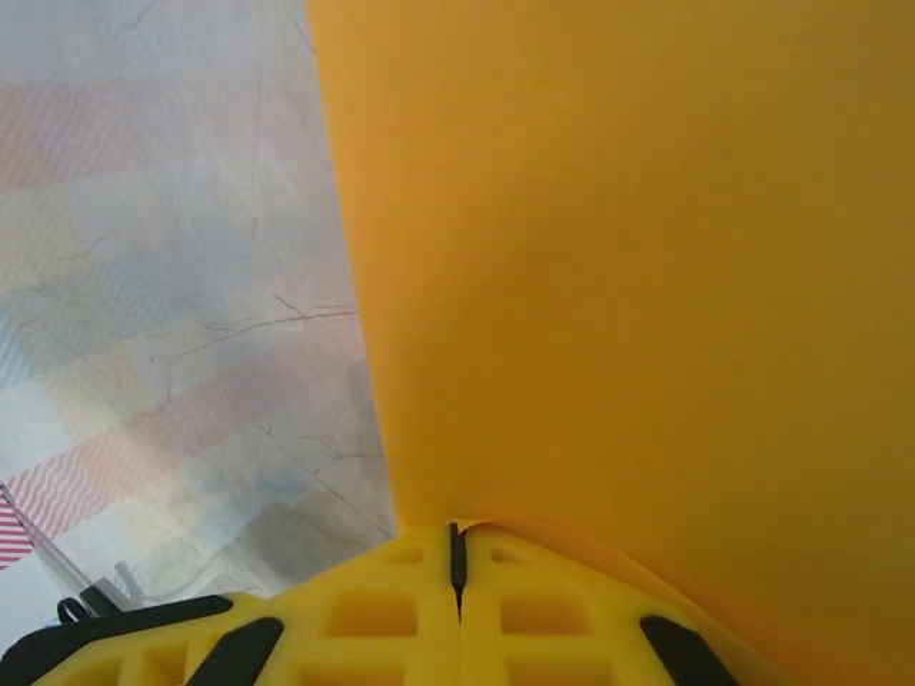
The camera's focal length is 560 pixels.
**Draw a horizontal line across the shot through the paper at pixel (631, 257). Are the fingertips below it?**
Yes

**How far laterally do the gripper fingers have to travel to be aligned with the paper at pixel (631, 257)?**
Right 0.017 m

